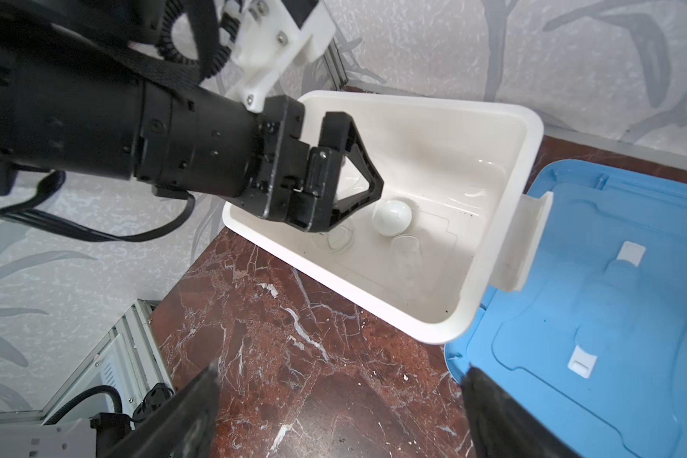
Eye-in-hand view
Relative to the white handle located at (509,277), is steering to the right a move away from or toward it?

Toward.

Which side, right or left, should the arm veer to deliberately nudge the white handle?

Right.

